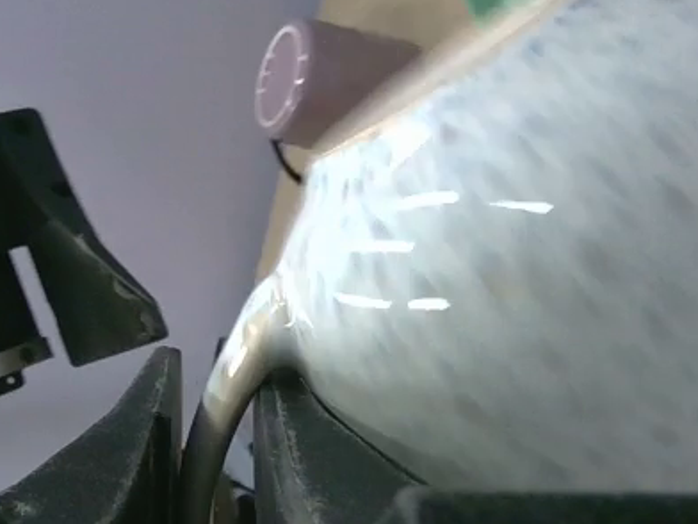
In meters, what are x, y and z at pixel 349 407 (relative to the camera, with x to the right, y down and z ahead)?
(0.000, 0.020, 0.106)

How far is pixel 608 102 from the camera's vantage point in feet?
0.300

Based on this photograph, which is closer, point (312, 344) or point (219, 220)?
point (312, 344)

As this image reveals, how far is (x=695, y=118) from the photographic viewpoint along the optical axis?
8.8 centimetres

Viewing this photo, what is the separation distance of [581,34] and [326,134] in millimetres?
431

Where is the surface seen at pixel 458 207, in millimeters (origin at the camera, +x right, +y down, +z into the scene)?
(13, -6, 96)

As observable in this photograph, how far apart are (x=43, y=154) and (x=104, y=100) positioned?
0.411 meters

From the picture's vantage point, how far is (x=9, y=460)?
0.711m

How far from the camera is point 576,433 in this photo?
0.314 feet

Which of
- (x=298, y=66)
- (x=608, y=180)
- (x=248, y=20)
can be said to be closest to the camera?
(x=608, y=180)

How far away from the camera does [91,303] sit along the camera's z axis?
25.2cm

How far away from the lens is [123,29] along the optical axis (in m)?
0.653

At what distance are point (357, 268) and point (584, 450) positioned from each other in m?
0.035

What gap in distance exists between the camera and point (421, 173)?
99 millimetres

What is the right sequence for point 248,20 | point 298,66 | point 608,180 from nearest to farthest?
point 608,180 → point 298,66 → point 248,20

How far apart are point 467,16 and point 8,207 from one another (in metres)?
0.322

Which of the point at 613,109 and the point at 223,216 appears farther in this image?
the point at 223,216

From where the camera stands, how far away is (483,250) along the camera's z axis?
9.4 centimetres

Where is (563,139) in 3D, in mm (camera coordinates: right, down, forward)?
(24, -14, 92)

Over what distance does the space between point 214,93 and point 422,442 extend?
0.639m

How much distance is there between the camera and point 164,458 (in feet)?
0.305

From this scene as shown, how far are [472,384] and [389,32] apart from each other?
20.35 inches

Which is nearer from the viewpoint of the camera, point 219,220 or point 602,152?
point 602,152
